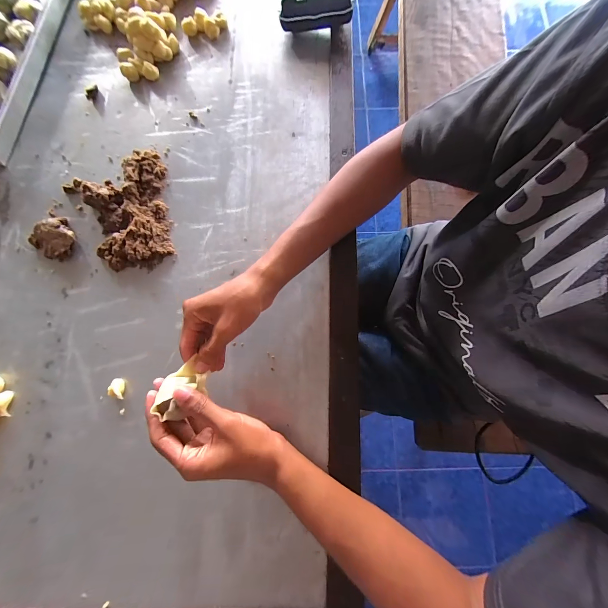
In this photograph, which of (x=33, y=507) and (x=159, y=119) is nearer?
(x=33, y=507)

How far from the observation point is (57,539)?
31.0 cm

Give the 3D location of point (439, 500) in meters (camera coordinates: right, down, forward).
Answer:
(0.473, 0.686, 0.962)

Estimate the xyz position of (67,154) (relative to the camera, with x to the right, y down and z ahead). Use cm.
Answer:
(-34.0, -21.5, 39.7)

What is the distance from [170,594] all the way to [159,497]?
0.094 meters

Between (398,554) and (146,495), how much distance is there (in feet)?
0.916

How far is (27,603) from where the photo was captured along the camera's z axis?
0.958 ft

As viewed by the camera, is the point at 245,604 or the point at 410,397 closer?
the point at 245,604

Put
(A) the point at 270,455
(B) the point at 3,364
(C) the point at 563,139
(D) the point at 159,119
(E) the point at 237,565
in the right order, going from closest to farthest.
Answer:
(C) the point at 563,139, (A) the point at 270,455, (E) the point at 237,565, (B) the point at 3,364, (D) the point at 159,119

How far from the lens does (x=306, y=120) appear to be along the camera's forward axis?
409 mm

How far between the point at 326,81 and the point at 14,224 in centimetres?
48.7

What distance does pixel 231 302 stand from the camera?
26.7cm

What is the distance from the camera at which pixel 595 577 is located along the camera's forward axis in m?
0.192

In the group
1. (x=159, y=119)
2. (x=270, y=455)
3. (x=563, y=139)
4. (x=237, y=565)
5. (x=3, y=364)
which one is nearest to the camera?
(x=563, y=139)

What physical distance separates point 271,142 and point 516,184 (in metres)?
0.317

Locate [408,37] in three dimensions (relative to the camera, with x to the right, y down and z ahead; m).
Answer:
(0.285, -0.724, 0.748)

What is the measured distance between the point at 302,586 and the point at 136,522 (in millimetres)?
200

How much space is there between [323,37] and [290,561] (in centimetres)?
72.3

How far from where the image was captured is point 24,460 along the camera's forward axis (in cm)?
32.3

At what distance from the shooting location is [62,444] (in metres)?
0.325

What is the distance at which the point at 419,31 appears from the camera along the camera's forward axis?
2.447ft

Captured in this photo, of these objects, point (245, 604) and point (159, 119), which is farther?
point (159, 119)

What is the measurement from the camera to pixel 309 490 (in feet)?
0.838
